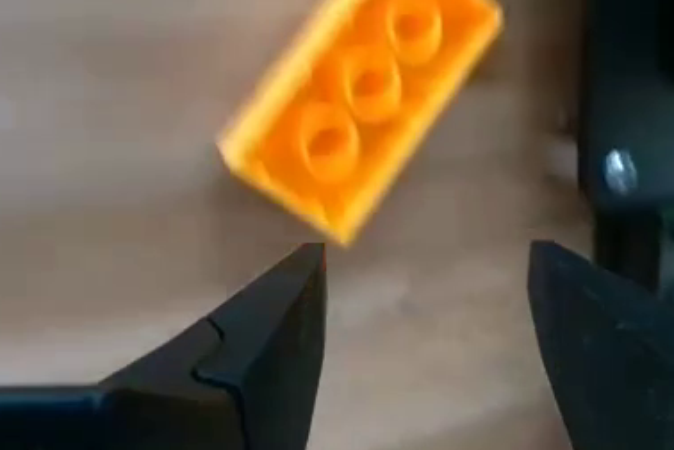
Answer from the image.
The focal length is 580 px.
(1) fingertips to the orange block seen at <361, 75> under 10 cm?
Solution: yes
